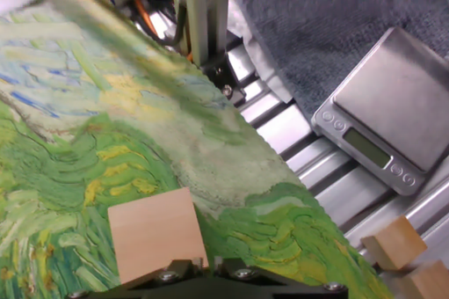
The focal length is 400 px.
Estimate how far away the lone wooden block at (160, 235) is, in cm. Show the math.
Actual size ≈ 6.0 cm
Edges: (114, 248), (198, 226)
Apparent size = sqrt((198 - 114)^2 + (248 - 226)^2) = 87 px
Distance = focal length * actual size / apparent size = 400 * 6.0 / 87 = 27.6 cm
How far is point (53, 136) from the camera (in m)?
0.353
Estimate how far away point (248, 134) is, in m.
0.345
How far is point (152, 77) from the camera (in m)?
0.359
